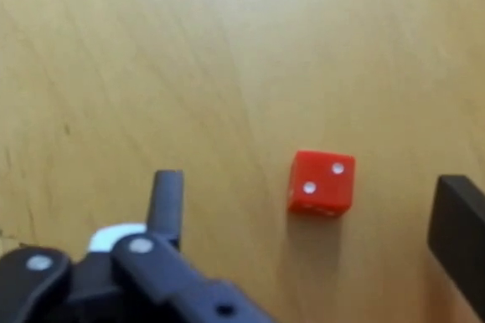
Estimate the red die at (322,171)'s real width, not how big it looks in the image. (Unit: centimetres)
Just about 1.6 centimetres.
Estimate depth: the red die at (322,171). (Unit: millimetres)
164 millimetres or so.
